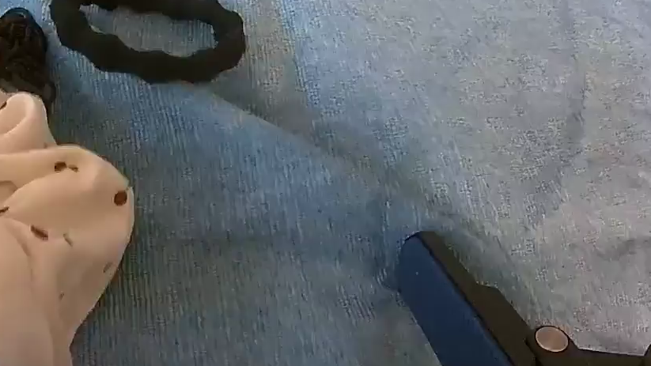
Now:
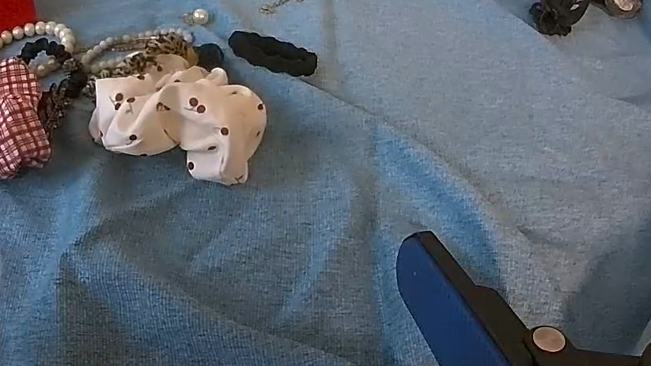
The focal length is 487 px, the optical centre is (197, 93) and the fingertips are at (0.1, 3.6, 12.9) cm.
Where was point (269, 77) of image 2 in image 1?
[139, 95]
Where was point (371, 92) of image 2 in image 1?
[357, 86]
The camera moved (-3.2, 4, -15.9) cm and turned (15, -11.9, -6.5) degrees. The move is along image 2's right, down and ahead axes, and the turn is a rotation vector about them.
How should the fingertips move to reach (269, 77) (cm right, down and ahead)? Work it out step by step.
Match in image 1: (139, 95)
Lens distortion: small
Without the rotation = (139, 95) rotated by (-15, 11.9, 6.5) degrees = (233, 225)
Parallax in y = 225 - 77 = 148 px
Pixels from centre = 225 - 93 = 132 px
Depth = (focal length * move down - pixels from centre * move ahead) / parallax = (487 * 4 - 132 * (-15.9)) / 148 = (1948 - (-2098.8)) / 148 = 4046.8 / 148 = 27.3 cm
Right of the camera = (x - centre x) * depth / focal length = (269 - 197) * 27.3 / 487 = 4.0 cm
Down from the camera = (y - centre y) * depth / focal length = (77 - 93) * 27.3 / 487 = -0.9 cm
Offset = (right, down, depth) - fingertips = (4.0, -0.9, 27.3) - (0.1, 3.6, 12.9) = (3.9, -4.5, 14.4) cm
Would closing now pinch that exact spot? no
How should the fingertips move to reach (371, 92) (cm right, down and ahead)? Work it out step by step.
Match in image 1: (357, 86)
Lens distortion: small
Without the rotation = (357, 86) rotated by (-15, 11.9, 6.5) degrees = (480, 250)
Parallax in y = 250 - 92 = 158 px
Pixels from centre = 250 - 93 = 157 px
Depth = (focal length * move down - pixels from centre * move ahead) / parallax = (487 * 4 - 157 * (-15.9)) / 158 = (1948 - (-2496.3)) / 158 = 4444.3 / 158 = 28.1 cm
Right of the camera: about 10.5 cm
Down from the camera: about 0.0 cm
Offset = (right, down, depth) - fingertips = (10.5, 0.0, 28.1) - (0.1, 3.6, 12.9) = (10.4, -3.6, 15.2) cm
Would closing now pinch that exact spot? no
